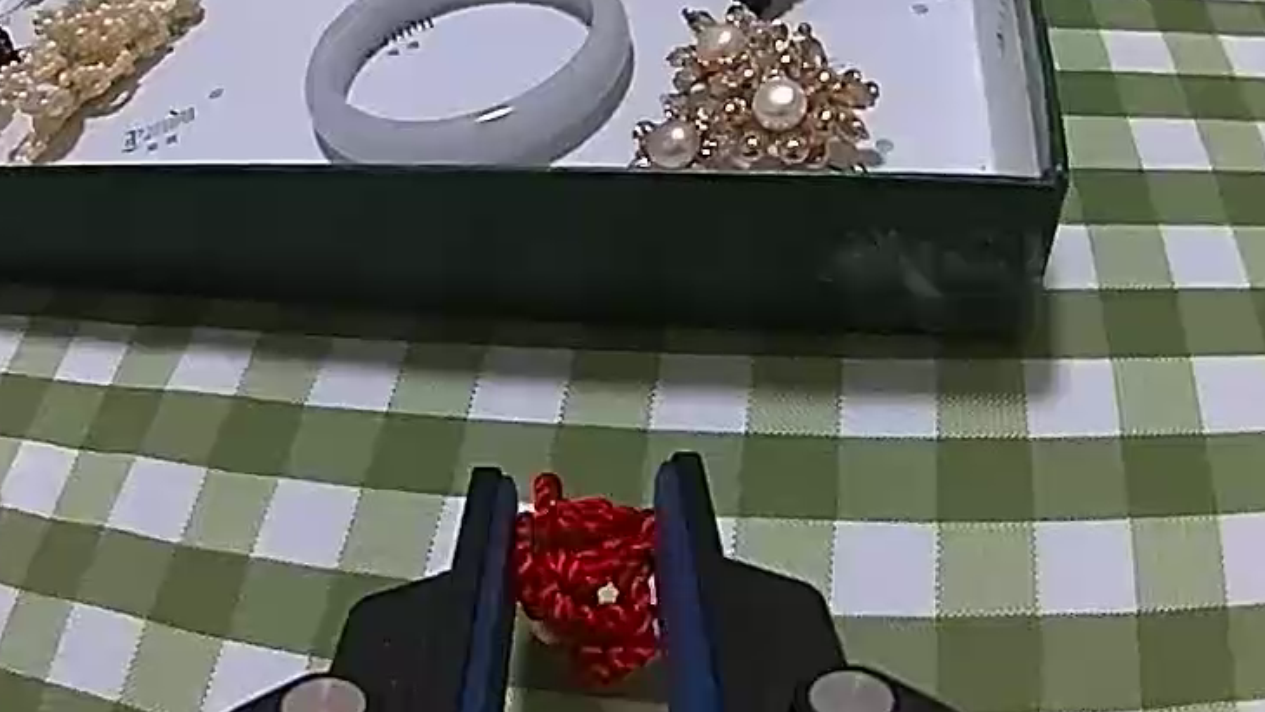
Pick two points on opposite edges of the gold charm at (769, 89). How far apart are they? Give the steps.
Physical span ≈ 3.8 cm
Edge pixels: (671, 89), (877, 91)
Span in pixels = sqrt((877 - 671)^2 + (91 - 89)^2) = 206 px
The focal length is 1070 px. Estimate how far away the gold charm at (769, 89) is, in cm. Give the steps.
Distance = focal length * physical span / span in pixels = 1070 * 3.8 / 206 = 19.7 cm
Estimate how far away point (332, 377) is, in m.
0.177
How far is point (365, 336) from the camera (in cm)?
18.2
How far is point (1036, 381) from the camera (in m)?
0.153
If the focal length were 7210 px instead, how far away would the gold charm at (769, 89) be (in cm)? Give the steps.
Distance = focal length * physical span / span in pixels = 7210 * 3.8 / 206 = 133.0 cm
